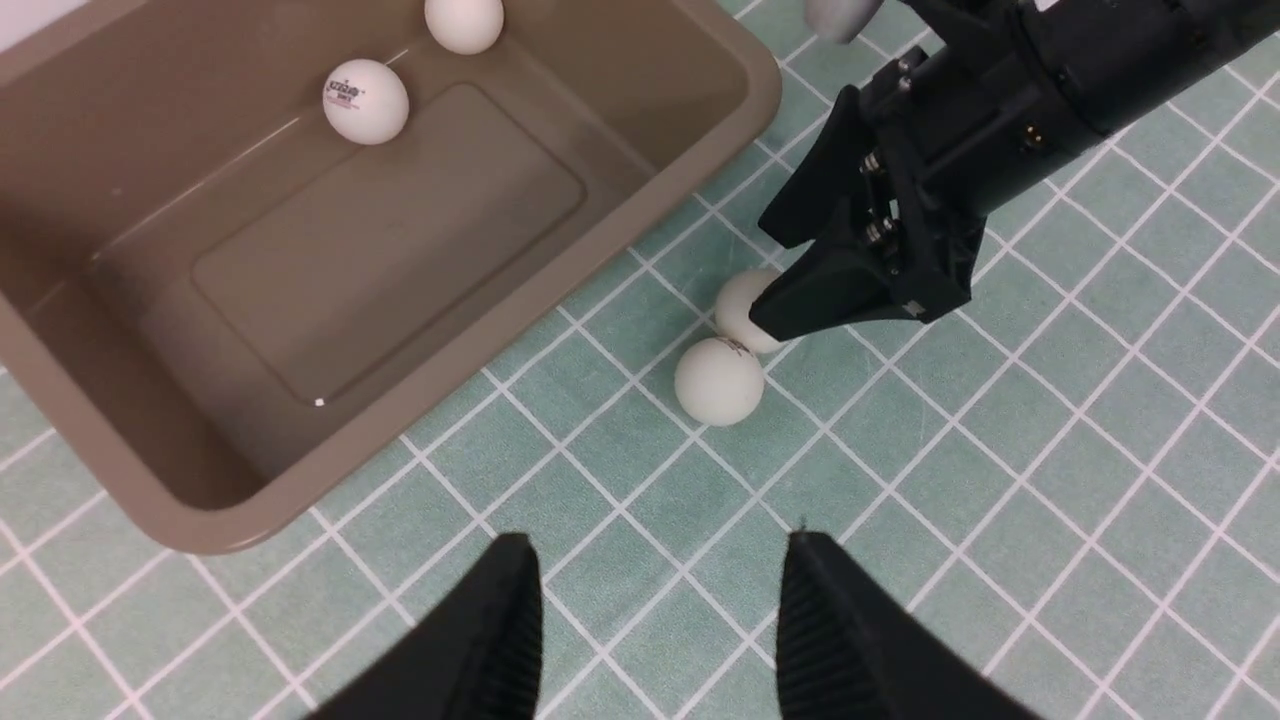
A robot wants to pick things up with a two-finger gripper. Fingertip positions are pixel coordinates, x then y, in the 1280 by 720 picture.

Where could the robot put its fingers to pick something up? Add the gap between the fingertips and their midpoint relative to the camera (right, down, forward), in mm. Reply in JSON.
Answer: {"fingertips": [[310, 134], [432, 107]], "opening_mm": 60, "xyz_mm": [-134, -124, 447]}

